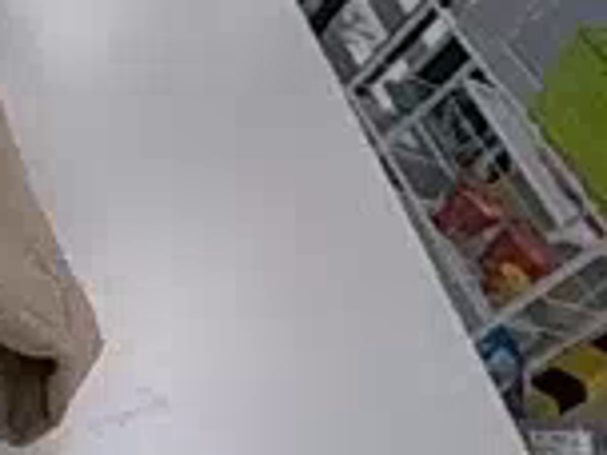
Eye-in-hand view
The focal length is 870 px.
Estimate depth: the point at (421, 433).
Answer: 0.52 meters
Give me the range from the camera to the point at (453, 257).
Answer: 1.89 meters
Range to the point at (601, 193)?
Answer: 1.73 meters
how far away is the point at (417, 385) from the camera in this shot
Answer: 0.55 meters
